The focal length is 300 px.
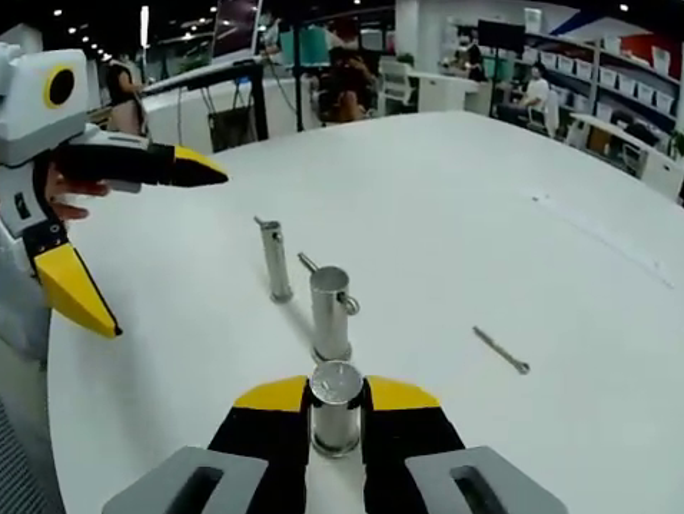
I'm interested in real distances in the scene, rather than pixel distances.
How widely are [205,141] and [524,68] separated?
5216 mm

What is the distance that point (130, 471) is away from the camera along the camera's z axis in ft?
0.346

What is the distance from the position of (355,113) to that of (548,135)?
3.109 metres

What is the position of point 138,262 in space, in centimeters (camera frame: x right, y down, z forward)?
(-20.4, 0.8, 25.7)

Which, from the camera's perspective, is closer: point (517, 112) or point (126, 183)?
point (126, 183)

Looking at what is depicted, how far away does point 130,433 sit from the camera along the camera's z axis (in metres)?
0.125

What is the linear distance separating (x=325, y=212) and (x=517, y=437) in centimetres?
28.1

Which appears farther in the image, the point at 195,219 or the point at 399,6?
the point at 399,6

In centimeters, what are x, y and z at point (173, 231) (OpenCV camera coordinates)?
(-18.8, -2.8, 30.3)

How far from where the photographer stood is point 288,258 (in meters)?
0.266

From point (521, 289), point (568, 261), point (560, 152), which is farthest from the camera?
point (560, 152)

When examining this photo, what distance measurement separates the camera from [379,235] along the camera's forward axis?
29.6cm

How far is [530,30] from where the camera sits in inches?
131.25

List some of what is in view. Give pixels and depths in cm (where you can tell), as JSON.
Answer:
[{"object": "flat round cap", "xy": [336, 382], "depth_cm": 11.2}, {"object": "loose thin wire cotter pin", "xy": [502, 350]}, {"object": "thicker polished steel pin", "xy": [331, 309], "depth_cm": 14.9}, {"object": "slimmer grey metal pin", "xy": [275, 261], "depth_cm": 20.2}]

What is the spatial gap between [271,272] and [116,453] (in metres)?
0.164

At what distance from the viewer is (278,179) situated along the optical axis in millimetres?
409

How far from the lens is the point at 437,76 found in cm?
294.8

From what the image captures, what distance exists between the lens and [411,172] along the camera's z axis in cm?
43.1
